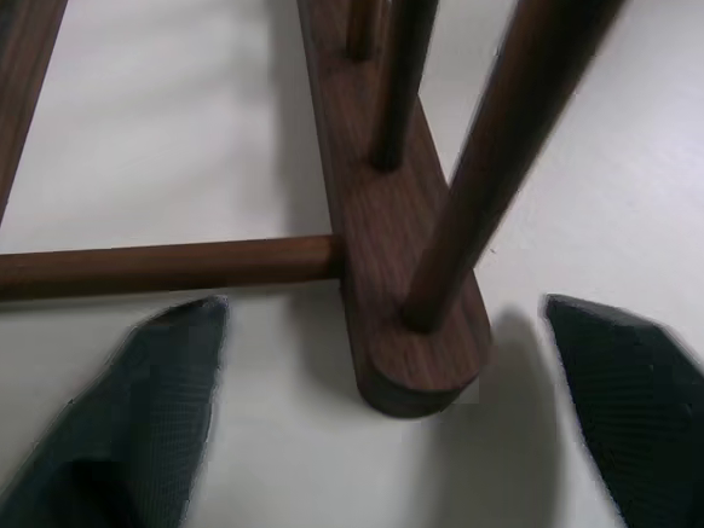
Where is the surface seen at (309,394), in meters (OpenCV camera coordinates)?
(-0.009, 0.029, 0.106)

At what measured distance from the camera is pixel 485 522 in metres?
0.09

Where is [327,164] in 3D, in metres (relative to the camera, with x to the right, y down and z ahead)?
(-0.006, -0.025, 0.120)

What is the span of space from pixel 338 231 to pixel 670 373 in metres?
0.07

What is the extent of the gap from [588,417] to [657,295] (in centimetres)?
6.1

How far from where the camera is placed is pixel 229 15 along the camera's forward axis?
0.18 metres

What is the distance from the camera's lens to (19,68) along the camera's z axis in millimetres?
146

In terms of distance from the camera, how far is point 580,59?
0.05 m

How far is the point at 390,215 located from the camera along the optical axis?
0.10m

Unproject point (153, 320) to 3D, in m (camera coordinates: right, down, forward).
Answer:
(-0.035, 0.010, 0.083)

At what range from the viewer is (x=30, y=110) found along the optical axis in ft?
0.48

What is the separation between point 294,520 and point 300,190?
84 millimetres

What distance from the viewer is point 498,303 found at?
0.12m

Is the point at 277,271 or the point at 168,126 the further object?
the point at 168,126

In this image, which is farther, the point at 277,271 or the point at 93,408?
the point at 277,271

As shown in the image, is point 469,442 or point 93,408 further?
point 469,442

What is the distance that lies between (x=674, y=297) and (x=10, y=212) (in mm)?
181

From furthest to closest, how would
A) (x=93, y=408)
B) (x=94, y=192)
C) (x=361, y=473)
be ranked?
(x=94, y=192) > (x=361, y=473) > (x=93, y=408)

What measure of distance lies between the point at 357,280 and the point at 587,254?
0.08 meters

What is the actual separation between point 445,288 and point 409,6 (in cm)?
4.7

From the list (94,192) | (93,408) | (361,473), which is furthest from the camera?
(94,192)

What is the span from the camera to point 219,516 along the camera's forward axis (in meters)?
0.09

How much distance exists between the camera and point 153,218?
5.16 inches
